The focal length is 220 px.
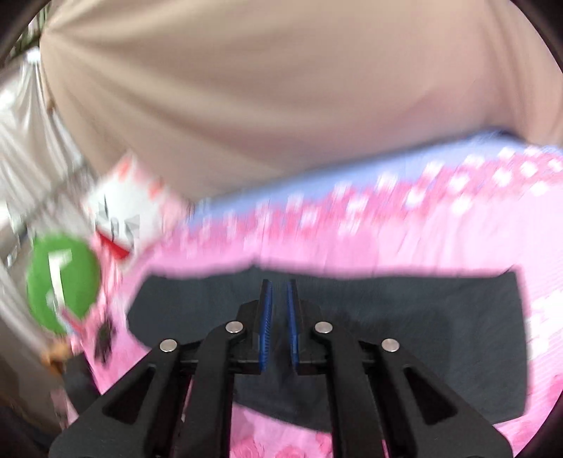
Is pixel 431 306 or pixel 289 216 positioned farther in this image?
pixel 289 216

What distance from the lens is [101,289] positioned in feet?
1.763

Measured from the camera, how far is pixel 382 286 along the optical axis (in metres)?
0.202

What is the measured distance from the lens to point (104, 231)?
561 mm

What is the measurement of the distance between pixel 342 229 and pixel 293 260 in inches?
3.22

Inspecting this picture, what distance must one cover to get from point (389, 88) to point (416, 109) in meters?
0.066

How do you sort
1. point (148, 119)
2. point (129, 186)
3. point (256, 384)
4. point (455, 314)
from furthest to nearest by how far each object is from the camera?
point (129, 186) > point (148, 119) > point (256, 384) > point (455, 314)

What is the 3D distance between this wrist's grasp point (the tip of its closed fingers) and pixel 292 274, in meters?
0.148

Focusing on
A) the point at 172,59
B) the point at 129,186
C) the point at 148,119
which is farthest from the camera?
the point at 129,186

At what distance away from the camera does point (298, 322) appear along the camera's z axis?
0.083 meters

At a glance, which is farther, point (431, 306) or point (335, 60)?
point (335, 60)

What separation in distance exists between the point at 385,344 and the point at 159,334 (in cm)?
35.2

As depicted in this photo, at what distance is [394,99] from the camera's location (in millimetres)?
271

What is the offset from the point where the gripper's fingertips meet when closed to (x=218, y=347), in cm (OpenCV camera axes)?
(-2.2, 0.4, -6.4)

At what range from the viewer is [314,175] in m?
0.458

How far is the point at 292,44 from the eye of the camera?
23.9 cm

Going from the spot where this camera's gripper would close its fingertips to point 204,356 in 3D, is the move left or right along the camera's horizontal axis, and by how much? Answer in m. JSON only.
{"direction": "left", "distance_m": 0.026}

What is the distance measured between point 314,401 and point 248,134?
44.6 cm

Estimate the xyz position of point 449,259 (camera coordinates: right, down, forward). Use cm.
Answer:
(18.0, 3.2, 17.7)

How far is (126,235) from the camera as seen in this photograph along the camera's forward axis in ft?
1.926

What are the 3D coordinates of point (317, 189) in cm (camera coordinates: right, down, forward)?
(7.3, -7.9, 41.2)

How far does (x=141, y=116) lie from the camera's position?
1.393ft

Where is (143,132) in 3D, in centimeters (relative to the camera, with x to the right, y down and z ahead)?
(-38.2, -27.3, 47.7)

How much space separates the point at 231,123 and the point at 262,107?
3.07 inches

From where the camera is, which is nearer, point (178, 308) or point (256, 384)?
point (256, 384)

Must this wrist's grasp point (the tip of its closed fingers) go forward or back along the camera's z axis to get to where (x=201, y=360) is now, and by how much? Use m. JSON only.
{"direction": "back", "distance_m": 0.071}

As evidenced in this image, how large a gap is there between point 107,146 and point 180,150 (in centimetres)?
39.3
